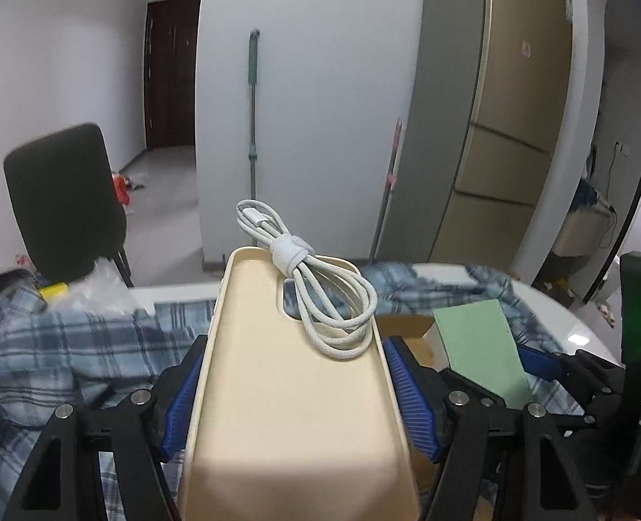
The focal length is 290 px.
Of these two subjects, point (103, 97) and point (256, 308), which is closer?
point (256, 308)

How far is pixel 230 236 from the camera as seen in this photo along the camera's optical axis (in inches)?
54.94

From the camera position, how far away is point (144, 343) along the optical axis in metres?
0.222

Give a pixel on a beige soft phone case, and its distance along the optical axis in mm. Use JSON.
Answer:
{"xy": [295, 416], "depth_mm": 91}

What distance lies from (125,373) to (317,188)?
1.234 meters

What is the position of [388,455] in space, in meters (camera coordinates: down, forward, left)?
(0.067, 0.081, -0.025)

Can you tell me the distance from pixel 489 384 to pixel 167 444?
186mm

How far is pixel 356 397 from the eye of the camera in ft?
0.333

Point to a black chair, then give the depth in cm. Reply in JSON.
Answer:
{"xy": [65, 200], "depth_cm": 59.6}

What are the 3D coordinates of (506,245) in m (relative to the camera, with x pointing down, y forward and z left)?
(-0.071, 1.123, -0.855)

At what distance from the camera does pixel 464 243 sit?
1.062 m

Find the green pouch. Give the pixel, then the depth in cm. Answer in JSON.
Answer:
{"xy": [483, 346], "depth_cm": 17.4}

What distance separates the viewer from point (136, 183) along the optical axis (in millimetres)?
2327

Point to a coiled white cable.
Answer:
[319,299]

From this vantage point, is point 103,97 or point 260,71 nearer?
point 260,71

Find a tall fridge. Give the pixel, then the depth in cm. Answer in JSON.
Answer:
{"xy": [502, 134], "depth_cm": 80.4}

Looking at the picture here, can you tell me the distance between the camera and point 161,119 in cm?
306.2

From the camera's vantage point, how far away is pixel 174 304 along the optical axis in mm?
311

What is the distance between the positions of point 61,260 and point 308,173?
1.083m

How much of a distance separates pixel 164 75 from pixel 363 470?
4.098m

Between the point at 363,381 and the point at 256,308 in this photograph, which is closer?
the point at 363,381

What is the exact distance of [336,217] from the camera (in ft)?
4.735
